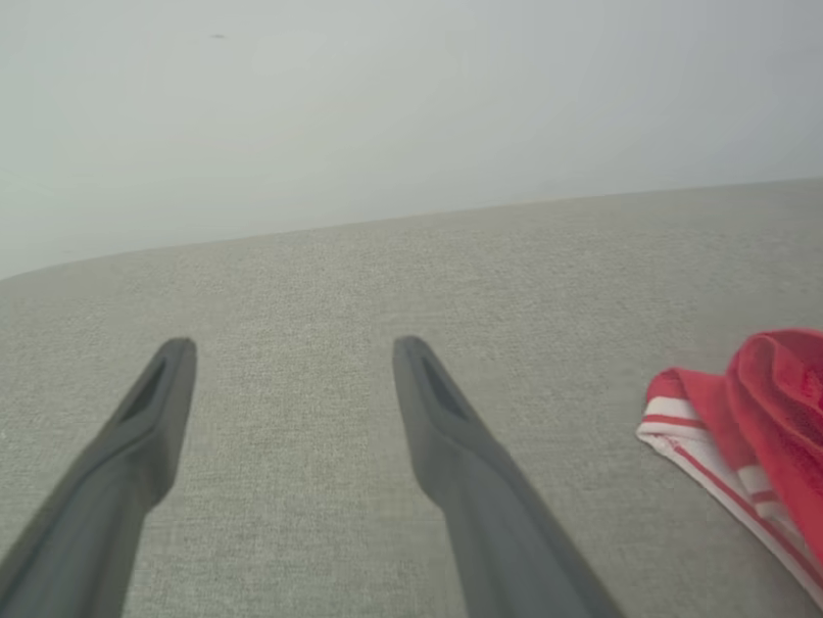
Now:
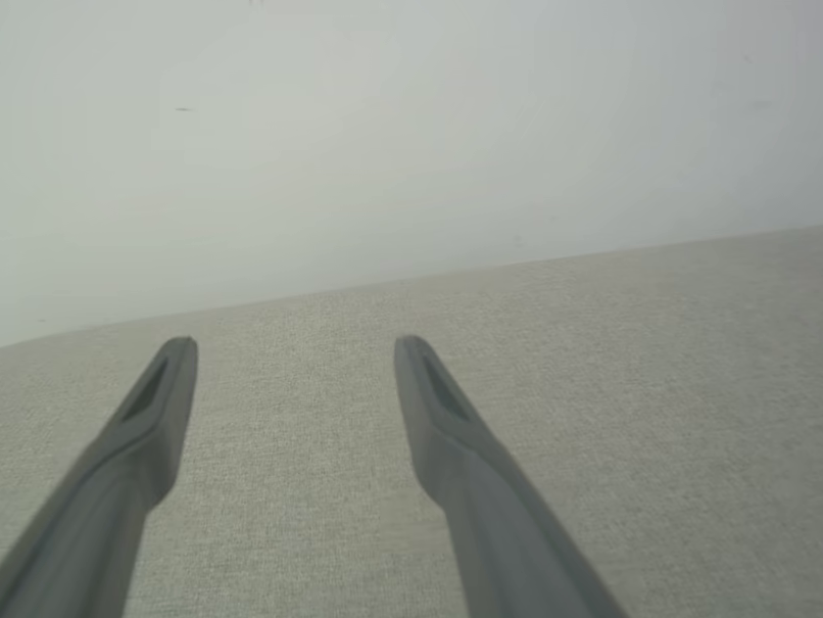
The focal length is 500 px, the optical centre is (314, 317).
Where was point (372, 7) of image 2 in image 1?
out of view
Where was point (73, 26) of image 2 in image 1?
out of view
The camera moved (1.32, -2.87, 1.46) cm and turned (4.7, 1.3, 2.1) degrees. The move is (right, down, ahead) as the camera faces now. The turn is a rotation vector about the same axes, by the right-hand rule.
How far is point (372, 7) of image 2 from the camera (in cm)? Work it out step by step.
In image 1: out of view, so can't triangulate
Depth ≈ 50.5 cm
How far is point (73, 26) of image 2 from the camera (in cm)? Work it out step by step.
In image 1: out of view, so can't triangulate
Depth ≈ 51.4 cm
